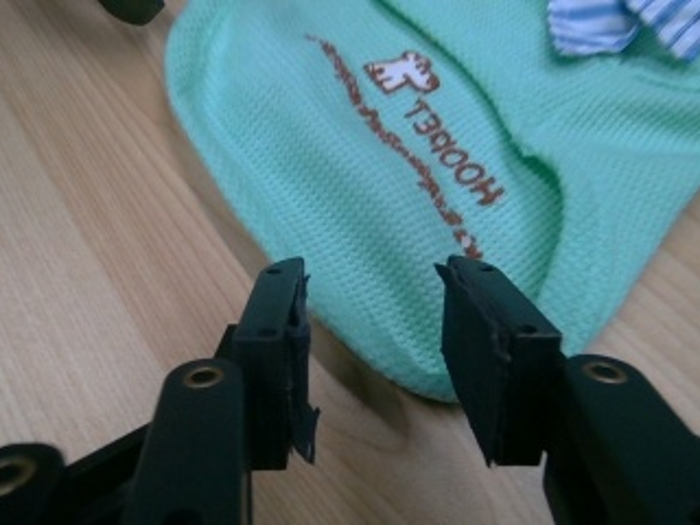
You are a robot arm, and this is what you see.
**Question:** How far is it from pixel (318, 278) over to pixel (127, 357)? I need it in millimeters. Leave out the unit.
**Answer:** 53

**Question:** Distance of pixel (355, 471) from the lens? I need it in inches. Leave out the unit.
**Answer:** 4.4

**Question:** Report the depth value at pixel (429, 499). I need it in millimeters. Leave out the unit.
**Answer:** 110

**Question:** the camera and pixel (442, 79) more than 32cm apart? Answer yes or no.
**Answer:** no

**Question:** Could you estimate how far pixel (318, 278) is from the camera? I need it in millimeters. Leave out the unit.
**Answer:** 128

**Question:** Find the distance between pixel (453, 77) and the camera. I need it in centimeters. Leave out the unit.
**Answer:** 16.4

